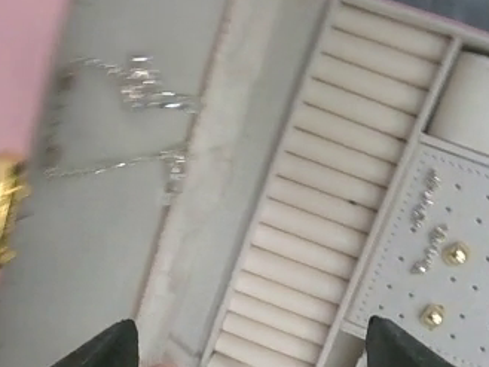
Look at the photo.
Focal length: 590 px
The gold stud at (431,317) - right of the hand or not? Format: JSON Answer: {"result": true}
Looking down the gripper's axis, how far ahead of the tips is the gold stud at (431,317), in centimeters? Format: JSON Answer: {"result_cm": 9}
